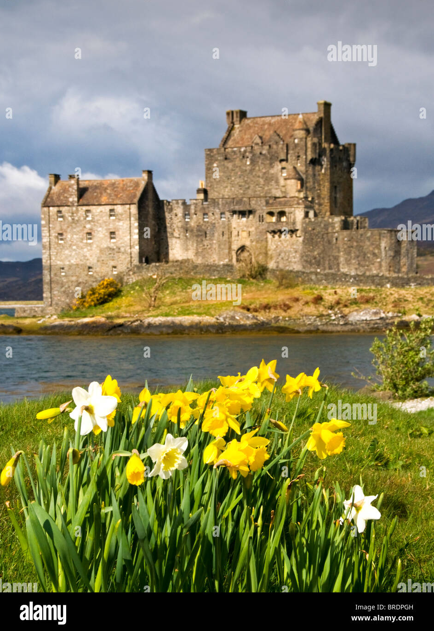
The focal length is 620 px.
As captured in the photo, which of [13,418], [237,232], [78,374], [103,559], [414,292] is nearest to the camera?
[103,559]

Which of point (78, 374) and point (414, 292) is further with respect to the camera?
point (414, 292)

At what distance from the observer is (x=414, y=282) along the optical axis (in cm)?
5151

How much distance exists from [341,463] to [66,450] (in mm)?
3860

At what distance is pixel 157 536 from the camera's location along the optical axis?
3.21 meters

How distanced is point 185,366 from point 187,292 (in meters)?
28.3

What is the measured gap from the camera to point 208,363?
2791 cm

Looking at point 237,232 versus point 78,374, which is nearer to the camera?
point 78,374

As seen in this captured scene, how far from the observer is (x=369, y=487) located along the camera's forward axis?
612 centimetres

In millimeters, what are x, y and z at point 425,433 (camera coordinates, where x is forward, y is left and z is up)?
(9037, -3027, -1709)

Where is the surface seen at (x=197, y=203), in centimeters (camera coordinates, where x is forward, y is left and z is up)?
(6082, 196, 1093)

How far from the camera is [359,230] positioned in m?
55.3

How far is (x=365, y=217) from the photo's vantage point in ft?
188

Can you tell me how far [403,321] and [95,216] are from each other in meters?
30.5

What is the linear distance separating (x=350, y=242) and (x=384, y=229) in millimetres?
3220

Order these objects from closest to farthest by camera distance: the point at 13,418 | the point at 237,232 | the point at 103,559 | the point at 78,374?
the point at 103,559 < the point at 13,418 < the point at 78,374 < the point at 237,232

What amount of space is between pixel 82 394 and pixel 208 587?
1264 millimetres

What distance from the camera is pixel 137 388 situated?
1950 centimetres

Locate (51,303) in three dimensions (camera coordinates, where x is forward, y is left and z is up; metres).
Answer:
(60.58, 16.15, 1.21)

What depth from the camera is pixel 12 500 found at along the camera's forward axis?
4.98m

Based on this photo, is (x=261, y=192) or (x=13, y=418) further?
(x=261, y=192)

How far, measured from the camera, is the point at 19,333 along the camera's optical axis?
4912 centimetres

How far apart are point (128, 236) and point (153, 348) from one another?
25.6 meters
